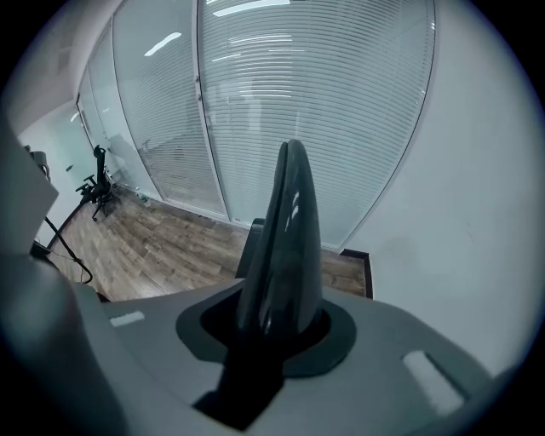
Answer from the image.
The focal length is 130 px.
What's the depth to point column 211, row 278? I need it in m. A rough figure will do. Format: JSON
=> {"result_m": 0.94}
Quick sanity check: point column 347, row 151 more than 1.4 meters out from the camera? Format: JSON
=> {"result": false}
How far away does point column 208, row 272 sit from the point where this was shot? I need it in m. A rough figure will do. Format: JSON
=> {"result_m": 0.97}
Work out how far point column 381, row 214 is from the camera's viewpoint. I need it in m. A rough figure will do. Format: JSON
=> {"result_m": 0.74}
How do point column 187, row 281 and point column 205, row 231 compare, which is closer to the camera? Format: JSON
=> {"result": "point column 187, row 281"}
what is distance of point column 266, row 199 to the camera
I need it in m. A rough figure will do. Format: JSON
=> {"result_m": 0.97}
